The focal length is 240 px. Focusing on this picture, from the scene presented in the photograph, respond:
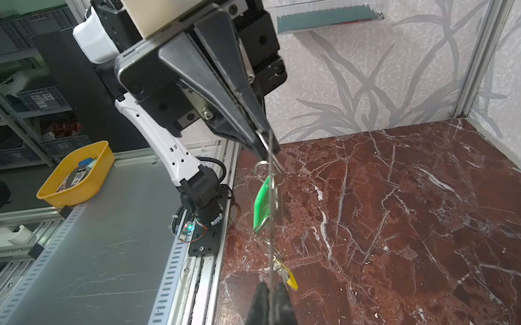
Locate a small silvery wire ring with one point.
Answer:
[262, 137]

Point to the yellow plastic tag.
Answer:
(288, 277)

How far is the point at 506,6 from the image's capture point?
1.800 feet

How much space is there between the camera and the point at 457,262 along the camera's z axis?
433mm

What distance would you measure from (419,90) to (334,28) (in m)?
0.33

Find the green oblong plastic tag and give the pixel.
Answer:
(262,206)

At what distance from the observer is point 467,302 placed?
0.39 metres

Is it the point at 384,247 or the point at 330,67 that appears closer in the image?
the point at 384,247

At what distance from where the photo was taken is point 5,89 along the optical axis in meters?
2.19

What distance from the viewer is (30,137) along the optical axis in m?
2.43

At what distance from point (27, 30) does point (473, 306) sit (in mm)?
2770

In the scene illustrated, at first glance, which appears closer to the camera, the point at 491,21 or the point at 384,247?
the point at 384,247

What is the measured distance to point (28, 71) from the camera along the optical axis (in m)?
2.31

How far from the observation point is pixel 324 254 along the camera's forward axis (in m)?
0.49

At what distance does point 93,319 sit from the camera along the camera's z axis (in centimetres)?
49.9

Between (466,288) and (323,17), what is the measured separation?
0.58 m

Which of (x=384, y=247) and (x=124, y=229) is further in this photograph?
(x=124, y=229)

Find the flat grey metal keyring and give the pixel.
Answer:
[270,230]

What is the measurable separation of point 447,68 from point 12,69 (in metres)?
3.38

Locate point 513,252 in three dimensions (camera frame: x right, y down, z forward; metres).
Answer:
(0.464, 0.154, 0.424)

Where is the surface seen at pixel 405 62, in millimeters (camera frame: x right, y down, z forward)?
(422, -274, 672)
